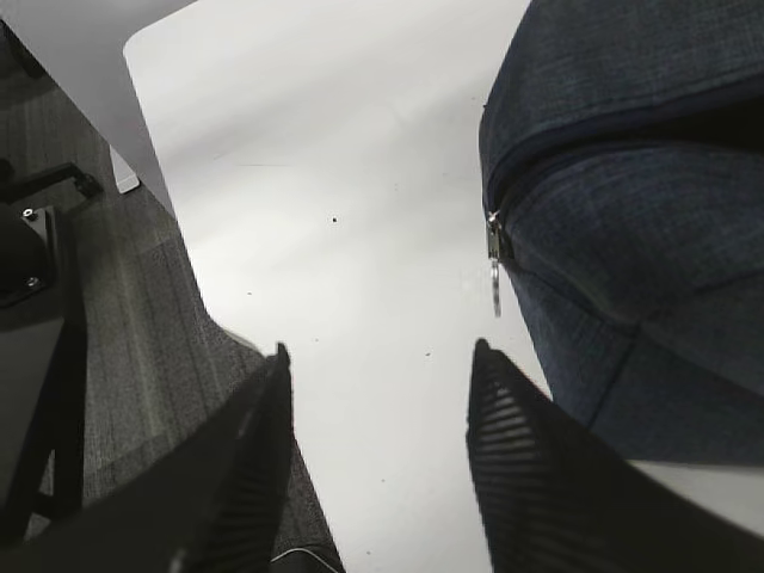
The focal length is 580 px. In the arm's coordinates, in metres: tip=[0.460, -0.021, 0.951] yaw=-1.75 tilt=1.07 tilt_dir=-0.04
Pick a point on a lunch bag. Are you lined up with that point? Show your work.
Lunch bag: at (645, 238)
Going straight down, the gripper lands at: (471, 554)
Offset right in the image ~ 0.066 m
Offset up in the image ~ 0.044 m
Image right, in the arm's axes = (cos(yaw), sin(yaw)) = (cos(-1.75), sin(-1.75)) = (-0.178, -0.984)
Image up, in the arm's axes = (-sin(yaw), cos(yaw)) = (0.984, -0.178)
Move = offset right * image right + offset up * image up = 0.066 * (-0.178, -0.984) + 0.044 * (0.984, -0.178) = (0.032, -0.073) m
Goal = tip + move = (0.460, -0.021) + (0.032, -0.073) = (0.492, -0.094) m
Length of the move = sqrt(0.032**2 + (-0.073)**2) = 0.080 m
Lined up (within 0.02 m)? 0.080 >= 0.02, so no
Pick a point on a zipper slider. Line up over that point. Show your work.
Zipper slider: at (492, 236)
Going straight down, the gripper lands at: (471, 554)
Offset right in the image ~ 0.029 m
Offset up in the image ~ 0.086 m
Image right, in the arm's axes = (cos(yaw), sin(yaw)) = (cos(-1.75), sin(-1.75)) = (-0.178, -0.984)
Image up, in the arm's axes = (-sin(yaw), cos(yaw)) = (0.984, -0.178)
Move = offset right * image right + offset up * image up = 0.029 * (-0.178, -0.984) + 0.086 * (0.984, -0.178) = (0.079, -0.044) m
Goal = tip + move = (0.460, -0.021) + (0.079, -0.044) = (0.539, -0.065) m
Length of the move = sqrt(0.079**2 + (-0.044)**2) = 0.090 m
Lined up to begin with (within 0.02 m)? 0.090 >= 0.02, so no
